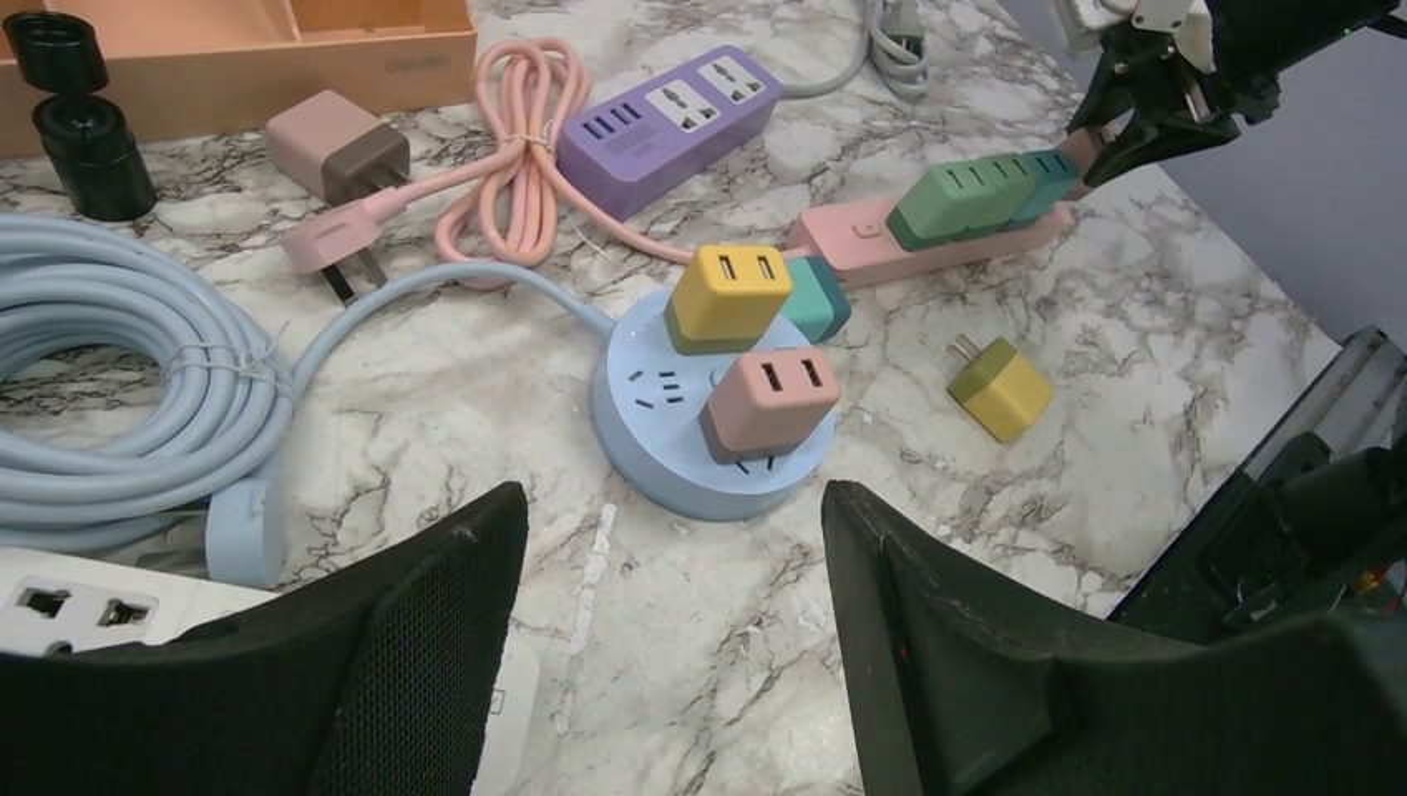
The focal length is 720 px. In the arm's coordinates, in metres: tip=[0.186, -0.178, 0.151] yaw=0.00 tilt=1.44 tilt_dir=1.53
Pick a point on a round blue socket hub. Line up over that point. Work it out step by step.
Round blue socket hub: at (652, 382)
Where the gripper would land: (557, 654)
Error right in the picture: about 0.024 m
Error up in the picture: about 0.107 m
Picture right, in the arm's axes = (cos(yaw), sin(yaw)) = (cos(0.00), sin(0.00)) = (1.000, 0.000)
Picture up, in the arm's axes = (-sin(yaw), cos(yaw)) = (0.000, 1.000)
Move = error right * picture right + error up * picture up = 0.024 * (1.000, 0.000) + 0.107 * (0.000, 1.000) = (0.024, 0.107) m
Target = tip + move = (0.186, -0.178) + (0.024, 0.107) = (0.210, -0.071) m
Length of the move = sqrt(0.024^2 + 0.107^2) = 0.110 m
Already lined up (within 0.02 m)? 0.110 >= 0.02, so no
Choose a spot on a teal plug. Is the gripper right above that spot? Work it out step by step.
Teal plug: at (818, 307)
Where the gripper would land: (557, 654)
Error right in the picture: about 0.109 m
Error up in the picture: about 0.172 m
Picture right, in the arm's axes = (cos(yaw), sin(yaw)) = (cos(0.00), sin(0.00)) = (1.000, 0.000)
Picture up, in the arm's axes = (-sin(yaw), cos(yaw)) = (0.000, 1.000)
Move = error right * picture right + error up * picture up = 0.109 * (1.000, 0.000) + 0.172 * (0.000, 1.000) = (0.109, 0.172) m
Target = tip + move = (0.186, -0.178) + (0.109, 0.172) = (0.295, -0.006) m
Length of the move = sqrt(0.109^2 + 0.172^2) = 0.204 m
Lined up (within 0.02 m)? 0.204 >= 0.02, so no
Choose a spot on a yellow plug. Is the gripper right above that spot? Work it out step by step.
Yellow plug: at (999, 388)
Where the gripper would land: (557, 654)
Error right in the picture: about 0.216 m
Error up in the picture: about 0.148 m
Picture right, in the arm's axes = (cos(yaw), sin(yaw)) = (cos(0.00), sin(0.00)) = (1.000, 0.000)
Picture up, in the arm's axes = (-sin(yaw), cos(yaw)) = (0.000, 1.000)
Move = error right * picture right + error up * picture up = 0.216 * (1.000, 0.000) + 0.148 * (0.000, 1.000) = (0.216, 0.148) m
Target = tip + move = (0.186, -0.178) + (0.216, 0.148) = (0.402, -0.030) m
Length of the move = sqrt(0.216^2 + 0.148^2) = 0.262 m
Lined up (within 0.02 m)? 0.262 >= 0.02, so no
